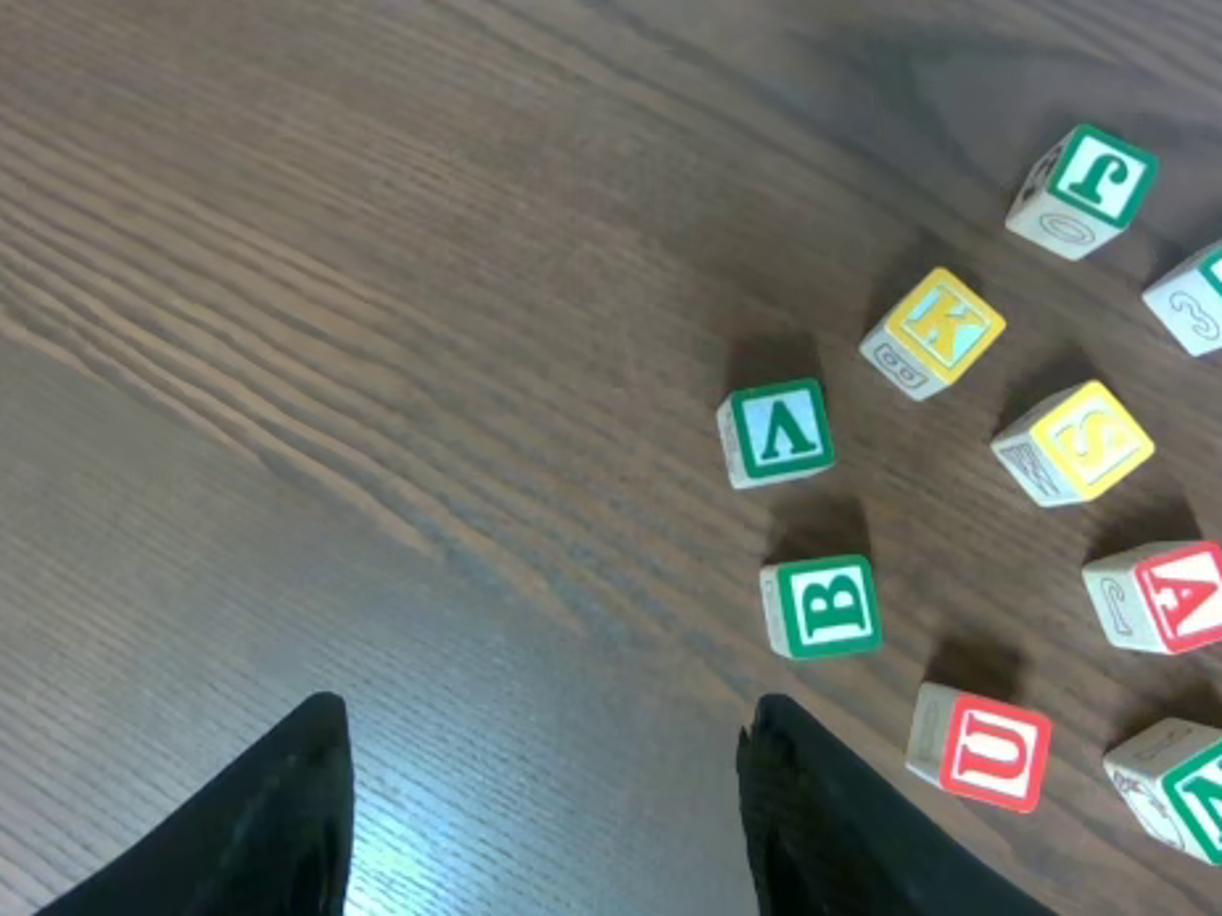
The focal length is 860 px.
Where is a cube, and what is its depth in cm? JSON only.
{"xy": [1186, 774], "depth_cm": 26.1}
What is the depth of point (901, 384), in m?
0.308
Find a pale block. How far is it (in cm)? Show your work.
Position in the image: (771, 418)
Edges: (724, 444), (827, 422)
Span in the image = sqrt((827 - 724)^2 + (444 - 422)^2) = 105 px
Real span ≈ 3.4 cm
Depth = focal length * real span / span in the image = 860 * 3.4 / 105 = 27.8 cm
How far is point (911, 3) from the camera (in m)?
0.337
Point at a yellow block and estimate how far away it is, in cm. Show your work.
Position in the image: (1088, 431)
Edges: (1062, 401), (1121, 475)
Span in the image = sqrt((1121 - 1062)^2 + (475 - 401)^2) = 95 px
Real span ≈ 3.0 cm
Depth = focal length * real span / span in the image = 860 * 3.0 / 95 = 27.2 cm
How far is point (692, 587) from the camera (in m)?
0.308
